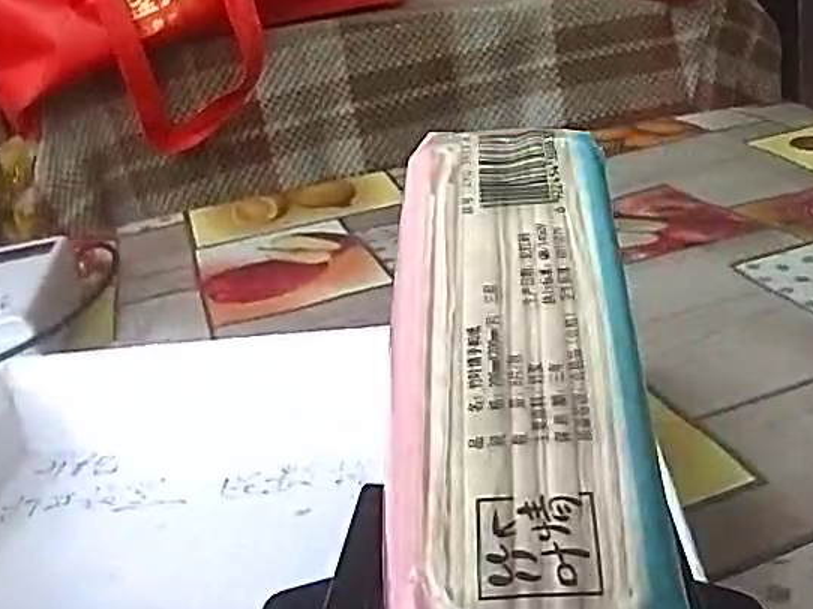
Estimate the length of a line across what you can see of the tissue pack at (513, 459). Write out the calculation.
Real size ≈ 2.5 cm
Edge pixels: (385, 469), (656, 449)
Size in the image = √((656 - 385)² + (469 - 449)²) = 272 px
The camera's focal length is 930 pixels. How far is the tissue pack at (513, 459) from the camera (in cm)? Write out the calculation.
Distance from the camera = focal length · real size / size in the image = 930 · 2.5 / 272 = 8.5 cm
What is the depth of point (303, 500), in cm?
30.8
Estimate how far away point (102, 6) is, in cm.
69.1
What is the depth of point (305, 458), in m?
0.34
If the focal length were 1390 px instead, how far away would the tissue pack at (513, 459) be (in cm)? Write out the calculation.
Distance from the camera = focal length · real size / size in the image = 1390 · 2.5 / 272 = 12.8 cm
